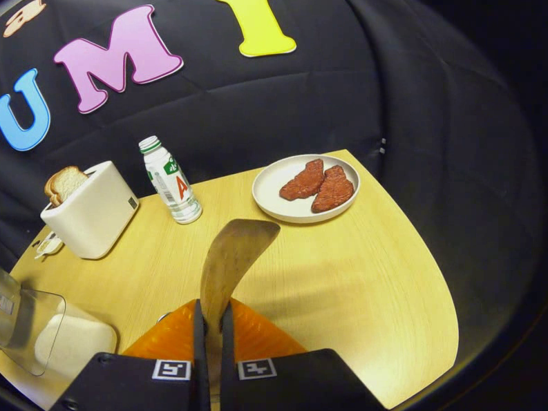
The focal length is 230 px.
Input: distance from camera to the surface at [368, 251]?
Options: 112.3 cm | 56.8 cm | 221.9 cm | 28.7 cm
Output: 28.7 cm
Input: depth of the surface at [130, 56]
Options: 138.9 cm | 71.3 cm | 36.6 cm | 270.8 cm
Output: 36.6 cm
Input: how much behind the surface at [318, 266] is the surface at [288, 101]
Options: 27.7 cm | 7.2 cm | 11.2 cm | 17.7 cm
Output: 27.7 cm
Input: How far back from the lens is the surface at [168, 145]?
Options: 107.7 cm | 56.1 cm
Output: 56.1 cm
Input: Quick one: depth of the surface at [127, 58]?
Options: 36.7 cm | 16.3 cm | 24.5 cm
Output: 36.7 cm
